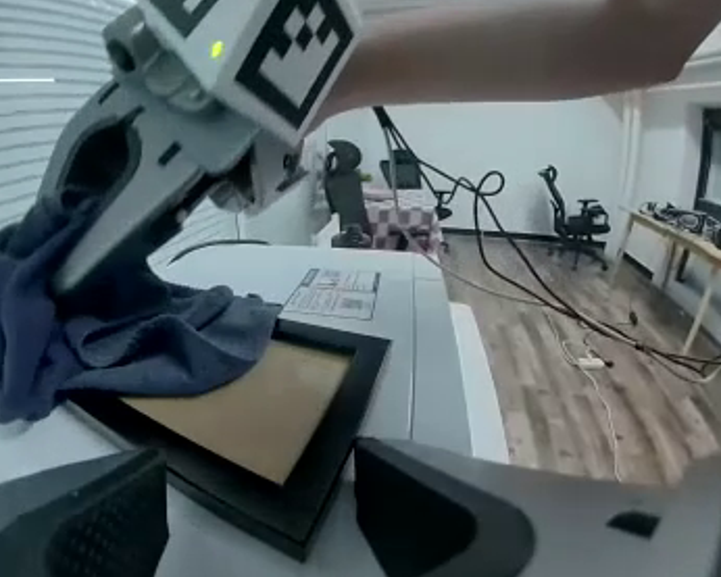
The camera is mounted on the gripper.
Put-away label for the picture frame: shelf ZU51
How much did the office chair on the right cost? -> Can't tell from the photo.
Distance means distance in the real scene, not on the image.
What's the distance between point column 1, row 67 and point column 34, row 357? -> 17 inches
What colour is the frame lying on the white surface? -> The frame is black.
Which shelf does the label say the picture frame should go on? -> Shelf ZU51.
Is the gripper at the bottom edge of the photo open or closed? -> The gripper is open, with a gap between its two fingers.
